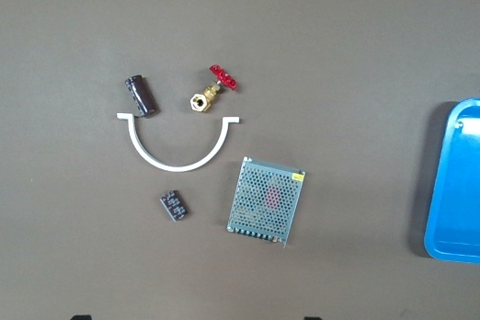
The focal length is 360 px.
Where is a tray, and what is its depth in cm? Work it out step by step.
Location: (472, 184)
Endpoints: (467, 100), (467, 261)
Size in the image = 261 - 100 = 161 px
Real size: about 26.3 cm
Distance = focal length * real size / size in the image = 360 * 26.3 / 161 = 58.8 cm
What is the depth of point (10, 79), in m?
0.59
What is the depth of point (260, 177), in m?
0.57
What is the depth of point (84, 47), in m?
0.58
